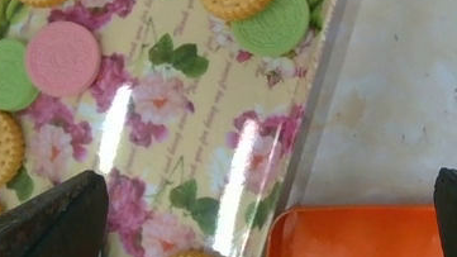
A puck slides from the pink cookie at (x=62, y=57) horizontally toward the left border of the image. Will it go over the image's central vertical line? Answer: no
If the camera pans right, will the pink cookie drift toward the middle of the frame? Answer: no
